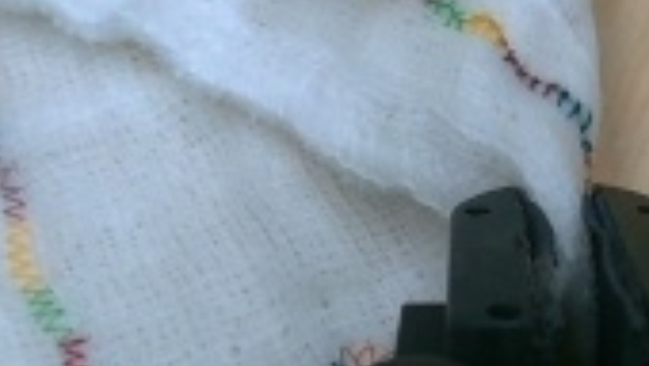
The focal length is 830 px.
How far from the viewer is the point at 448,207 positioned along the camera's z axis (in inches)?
4.28

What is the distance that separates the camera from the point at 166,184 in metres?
0.13

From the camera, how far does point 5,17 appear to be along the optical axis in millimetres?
152

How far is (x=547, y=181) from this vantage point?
103 mm

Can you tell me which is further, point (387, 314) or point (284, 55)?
point (284, 55)

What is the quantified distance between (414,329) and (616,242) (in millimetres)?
25

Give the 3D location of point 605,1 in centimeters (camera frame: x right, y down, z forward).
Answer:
(4.8, -3.1, 13.9)

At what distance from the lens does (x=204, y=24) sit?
0.14 metres

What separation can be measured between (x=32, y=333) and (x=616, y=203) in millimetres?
79

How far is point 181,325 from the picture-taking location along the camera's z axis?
11.4 cm

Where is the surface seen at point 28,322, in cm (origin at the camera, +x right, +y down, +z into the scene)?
(-3.9, 1.9, 12.0)

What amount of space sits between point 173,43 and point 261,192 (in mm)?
28

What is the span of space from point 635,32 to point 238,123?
0.07m

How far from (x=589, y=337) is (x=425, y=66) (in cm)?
4.6

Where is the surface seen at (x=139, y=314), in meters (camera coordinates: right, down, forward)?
(-0.024, 0.018, 0.117)

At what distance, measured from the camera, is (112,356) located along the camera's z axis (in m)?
0.11

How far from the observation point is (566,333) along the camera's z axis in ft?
0.32

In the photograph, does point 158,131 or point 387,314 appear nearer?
point 387,314

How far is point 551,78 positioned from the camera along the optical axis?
0.11 m

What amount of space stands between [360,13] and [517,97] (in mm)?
32
